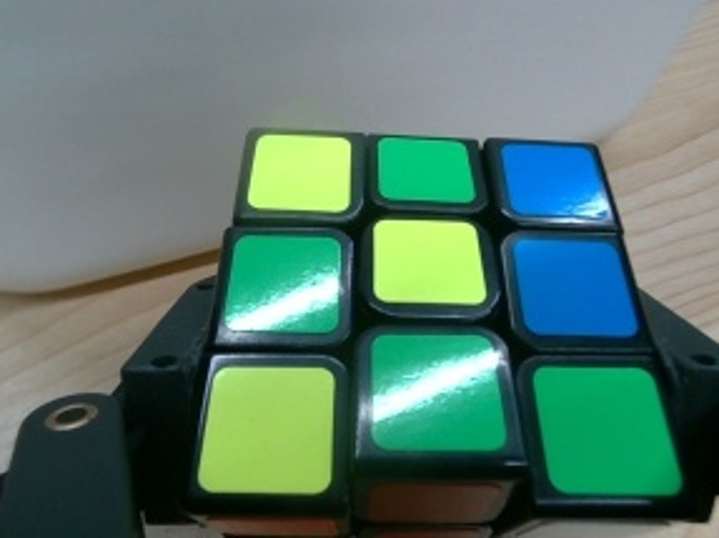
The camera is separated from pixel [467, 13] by 0.124 m.
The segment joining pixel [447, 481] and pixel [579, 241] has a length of 0.043 m.
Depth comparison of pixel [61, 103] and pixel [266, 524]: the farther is pixel [61, 103].
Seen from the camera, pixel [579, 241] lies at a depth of 0.084 m.
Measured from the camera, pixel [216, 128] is 0.122 m away.
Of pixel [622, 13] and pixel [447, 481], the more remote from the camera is pixel [622, 13].
